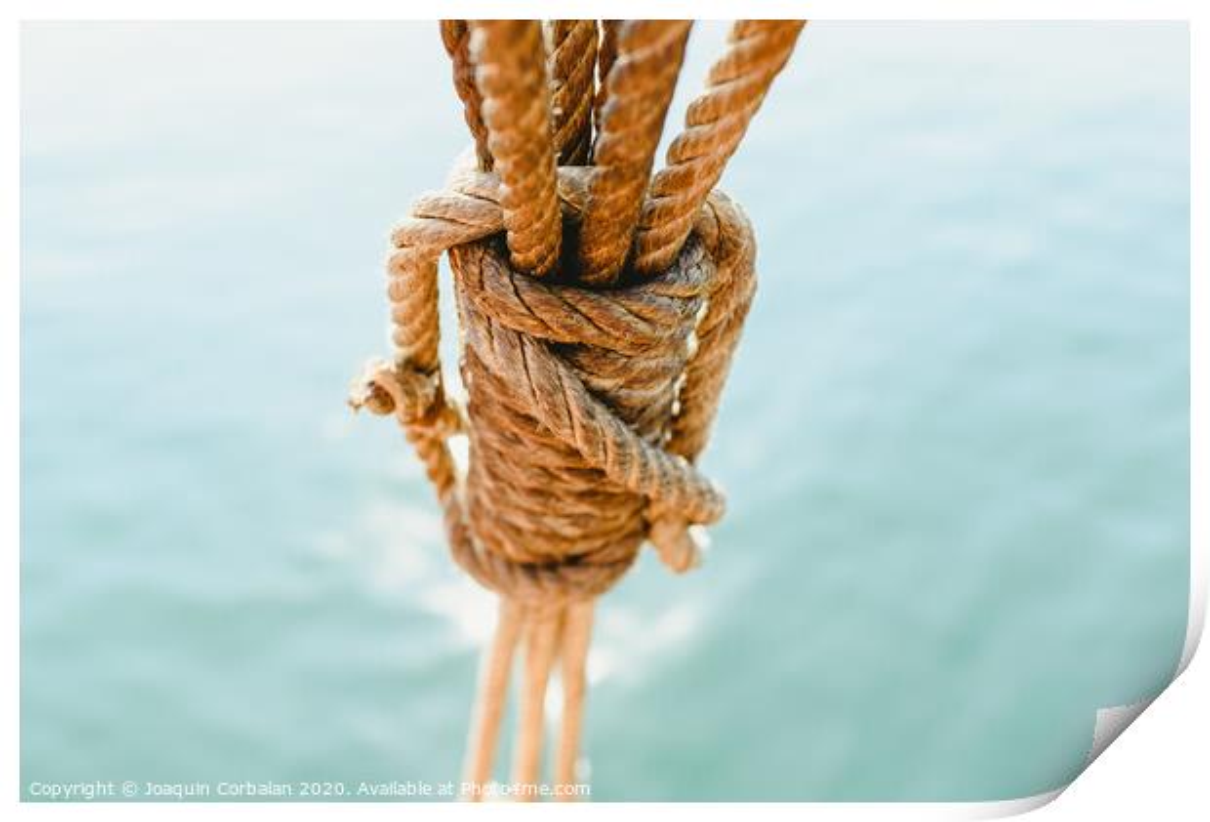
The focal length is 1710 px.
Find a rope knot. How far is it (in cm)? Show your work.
Position in the image: (564, 391)
Endpoints: (494, 176), (611, 582)
Apparent size = sqrt((611 - 494)**2 + (582 - 176)**2) = 423 px
Actual size ~ 17.0 cm
Distance = focal length * actual size / apparent size = 1710 * 17.0 / 423 = 68.7 cm
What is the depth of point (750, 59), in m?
0.581
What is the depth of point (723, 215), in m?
0.668
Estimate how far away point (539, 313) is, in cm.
63.5
